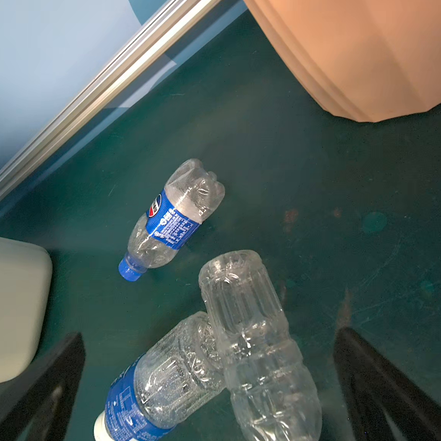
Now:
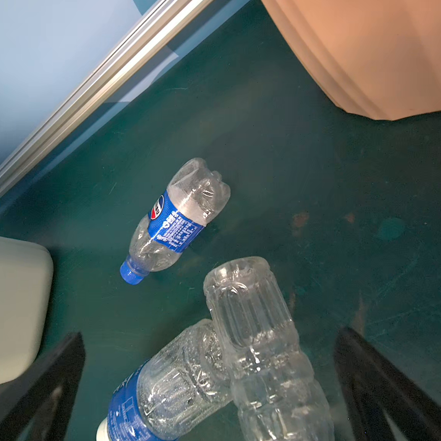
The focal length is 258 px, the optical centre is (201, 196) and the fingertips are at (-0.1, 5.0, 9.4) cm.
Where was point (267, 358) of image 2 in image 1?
[258, 343]
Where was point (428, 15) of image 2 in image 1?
[395, 29]
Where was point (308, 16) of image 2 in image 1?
[291, 28]
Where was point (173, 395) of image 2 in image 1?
[169, 383]
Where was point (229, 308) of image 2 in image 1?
[222, 297]
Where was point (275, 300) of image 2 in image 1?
[267, 291]
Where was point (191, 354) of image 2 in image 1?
[186, 343]
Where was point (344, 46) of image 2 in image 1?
[325, 54]
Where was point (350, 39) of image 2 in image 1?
[330, 48]
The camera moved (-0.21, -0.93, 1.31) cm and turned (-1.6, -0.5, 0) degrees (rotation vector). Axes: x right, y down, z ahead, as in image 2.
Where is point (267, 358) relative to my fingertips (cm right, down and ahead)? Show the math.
Match in image 1: (258, 343)
Lens distortion: small
Corrected for the turn = (258, 343) rotated by (1.6, 0.5, 0) degrees = (259, 334)
Disparity in y = 334 - 358 = -24 px
Pixels from centre = 334 - 196 = 138 px
Depth = (focal length · move down - pixels from centre · move ahead) / disparity = (258 · (-0.93) - 138 · 1.31) / (-24) = (-239.94 - 180.78) / (-24) = -420.72 / (-24) = 17.5 cm
Right of the camera ≈ 4.5 cm
Down from the camera ≈ 10.3 cm
From the fingertips = (right, down, depth) - fingertips = (4.5, 10.3, 17.5) - (-0.1, 5.0, 9.4) = (4.6, 5.3, 8.1) cm
Is that point where the fingertips would close? no
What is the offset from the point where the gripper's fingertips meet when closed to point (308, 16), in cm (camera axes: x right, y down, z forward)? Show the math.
Match in image 1: (291, 28)
Lens distortion: small
Corrected for the turn = (291, 28) rotated by (1.6, 0.5, 0) degrees = (295, 17)
Disparity in x = 295 - 308 = -13 px
Pixels from centre = 295 - 201 = 94 px
Depth = (focal length · move right - pixels from centre · move ahead) / disparity = (258 · (-0.21) - 94 · 1.31) / (-13) = (-54.18 - 123.14) / (-13) = -177.32 / (-13) = 13.6 cm
Right of the camera ≈ 5.6 cm
Down from the camera ≈ -8.9 cm
From the fingertips = (right, down, depth) - fingertips = (5.6, -8.9, 13.6) - (-0.1, 5.0, 9.4) = (5.7, -13.9, 4.2) cm
Is that point where the fingertips would close? no
